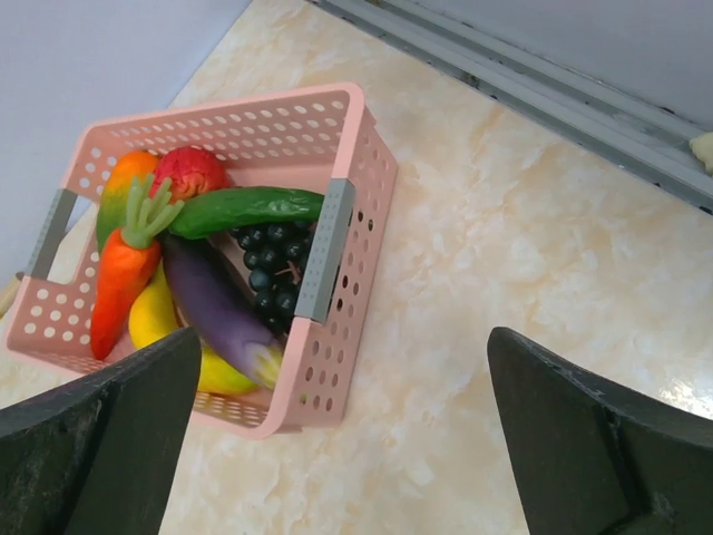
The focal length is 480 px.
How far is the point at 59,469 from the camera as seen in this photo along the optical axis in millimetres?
76

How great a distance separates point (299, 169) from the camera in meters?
0.400

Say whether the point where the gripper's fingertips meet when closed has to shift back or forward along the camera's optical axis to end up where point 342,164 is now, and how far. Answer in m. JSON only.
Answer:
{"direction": "forward", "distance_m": 0.122}

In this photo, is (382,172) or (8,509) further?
(382,172)

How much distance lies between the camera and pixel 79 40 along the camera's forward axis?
473 millimetres

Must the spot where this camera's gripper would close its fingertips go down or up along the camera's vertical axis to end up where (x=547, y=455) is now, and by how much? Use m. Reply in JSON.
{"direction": "down", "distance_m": 0.020}

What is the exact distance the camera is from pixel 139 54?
51.3 cm

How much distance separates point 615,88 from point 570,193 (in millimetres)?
74

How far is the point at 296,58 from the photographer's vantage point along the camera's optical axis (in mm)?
453

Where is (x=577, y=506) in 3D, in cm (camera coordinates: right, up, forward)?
(4.3, -4.6, 9.2)

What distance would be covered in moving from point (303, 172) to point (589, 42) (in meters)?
0.222

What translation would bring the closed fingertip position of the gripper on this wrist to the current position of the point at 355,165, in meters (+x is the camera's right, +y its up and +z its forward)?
(0.004, 0.080, 0.129)

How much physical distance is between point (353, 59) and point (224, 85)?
155 mm

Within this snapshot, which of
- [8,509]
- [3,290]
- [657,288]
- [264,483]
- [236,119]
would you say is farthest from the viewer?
[3,290]

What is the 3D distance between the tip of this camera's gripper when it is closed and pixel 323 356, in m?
0.137

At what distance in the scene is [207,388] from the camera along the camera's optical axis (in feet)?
1.114

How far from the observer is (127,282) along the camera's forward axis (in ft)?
1.233

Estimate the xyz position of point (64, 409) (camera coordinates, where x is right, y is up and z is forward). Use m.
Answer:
(-0.050, -0.024, 0.082)

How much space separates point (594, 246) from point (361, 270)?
140 millimetres

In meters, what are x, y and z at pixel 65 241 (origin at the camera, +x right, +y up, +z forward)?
(-0.334, 0.030, 0.548)

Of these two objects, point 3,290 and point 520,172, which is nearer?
point 520,172

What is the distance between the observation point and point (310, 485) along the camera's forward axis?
308mm

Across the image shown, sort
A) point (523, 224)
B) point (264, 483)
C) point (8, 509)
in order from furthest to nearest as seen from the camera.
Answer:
point (264, 483) → point (523, 224) → point (8, 509)

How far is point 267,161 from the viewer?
1.317ft

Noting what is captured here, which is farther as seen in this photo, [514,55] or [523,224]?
[514,55]

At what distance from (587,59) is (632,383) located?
7.88 inches

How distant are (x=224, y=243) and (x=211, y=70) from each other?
0.221 meters
